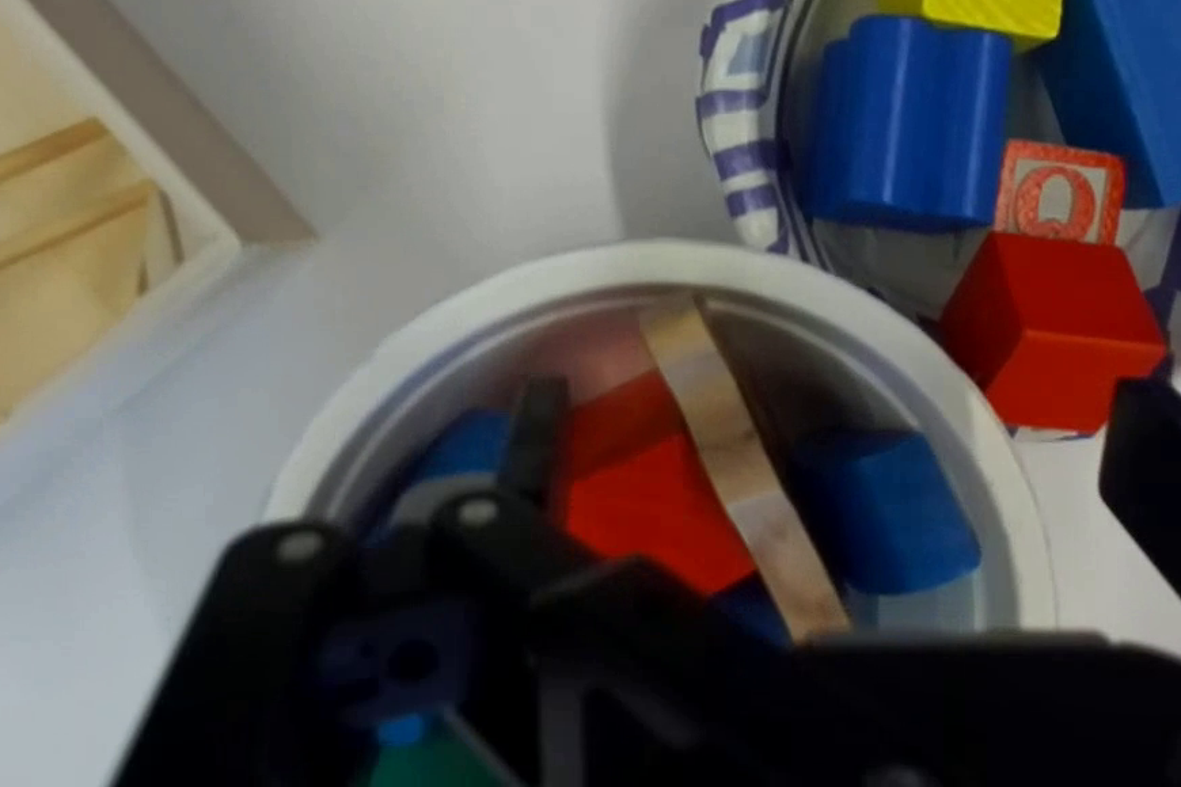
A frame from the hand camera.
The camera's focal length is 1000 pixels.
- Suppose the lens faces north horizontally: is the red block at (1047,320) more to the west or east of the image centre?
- east
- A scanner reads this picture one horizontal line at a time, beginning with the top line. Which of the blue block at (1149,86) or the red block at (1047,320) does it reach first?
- the blue block
